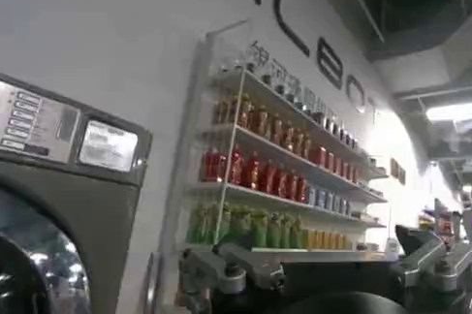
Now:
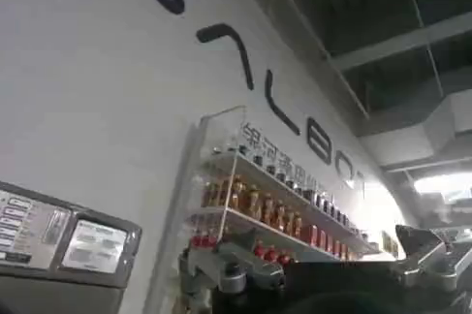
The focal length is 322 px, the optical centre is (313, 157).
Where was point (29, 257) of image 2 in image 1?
[47, 150]
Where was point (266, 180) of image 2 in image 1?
[274, 100]
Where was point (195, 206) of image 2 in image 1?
[205, 124]
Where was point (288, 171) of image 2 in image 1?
[297, 92]
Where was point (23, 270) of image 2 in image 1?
[44, 162]
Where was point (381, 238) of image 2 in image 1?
[389, 165]
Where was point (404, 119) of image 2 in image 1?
[421, 42]
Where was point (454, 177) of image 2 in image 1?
[468, 106]
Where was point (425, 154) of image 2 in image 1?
[441, 81]
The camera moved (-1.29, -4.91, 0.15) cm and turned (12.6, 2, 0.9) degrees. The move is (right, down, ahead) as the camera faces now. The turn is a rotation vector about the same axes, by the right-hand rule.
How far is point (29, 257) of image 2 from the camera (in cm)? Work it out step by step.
Match in image 1: (47, 150)
Lens distortion: small
With the camera's turn undone = (47, 150) rotated by (-12.6, -2, -0.9) degrees = (22, 227)
Disparity in y = 227 - 257 = -30 px
Pixels from centre = 227 - 157 = 70 px
Depth = (focal length × move down - pixels from centre × move ahead) / disparity = (322 × (-4.91) - 70 × 0.15) / (-30) = (-1581.02 - 10.5) / (-30) = -1591.52 / (-30) = 53.1 cm
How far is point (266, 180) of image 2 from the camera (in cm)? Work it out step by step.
Match in image 1: (274, 100)
Lens distortion: small
With the camera's turn undone = (274, 100) rotated by (-12.6, -2, -0.9) degrees = (263, 172)
Disparity in y = 172 - 180 = -8 px, too small to triangulate
Depth ≈ 206.0 cm
